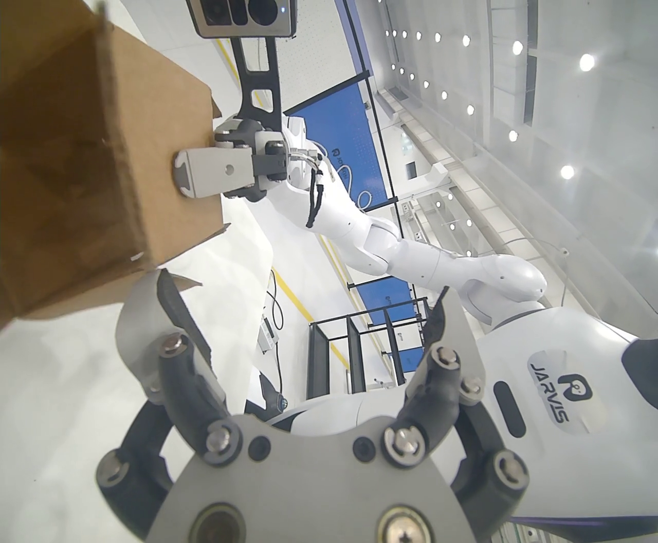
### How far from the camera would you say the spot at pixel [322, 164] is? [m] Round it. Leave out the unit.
0.3

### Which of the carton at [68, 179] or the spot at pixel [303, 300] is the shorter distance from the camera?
carton at [68, 179]

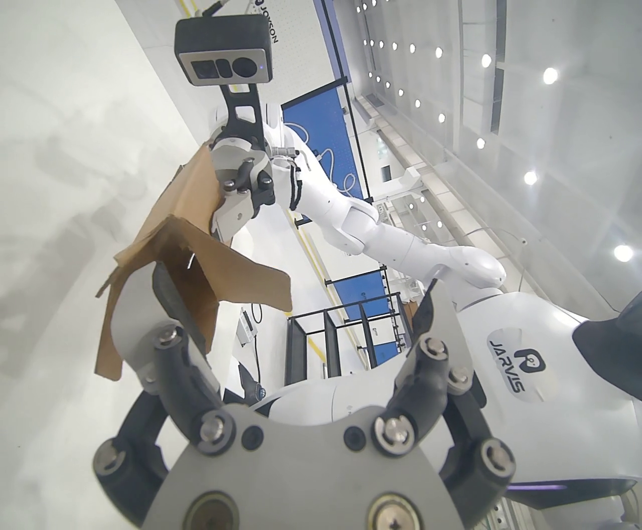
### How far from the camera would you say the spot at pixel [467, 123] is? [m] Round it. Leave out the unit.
4.3

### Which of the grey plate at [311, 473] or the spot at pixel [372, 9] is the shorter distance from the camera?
grey plate at [311, 473]

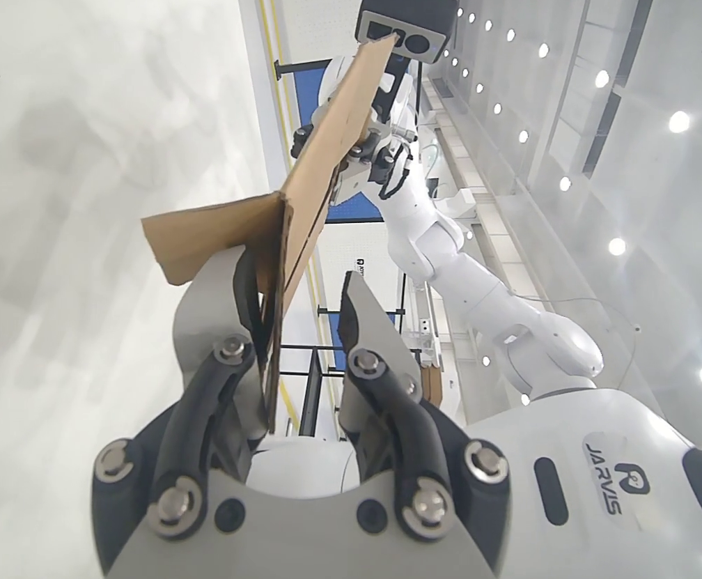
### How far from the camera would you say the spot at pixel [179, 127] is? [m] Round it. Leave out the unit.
0.3

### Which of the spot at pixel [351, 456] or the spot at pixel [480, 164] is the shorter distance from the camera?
spot at pixel [351, 456]

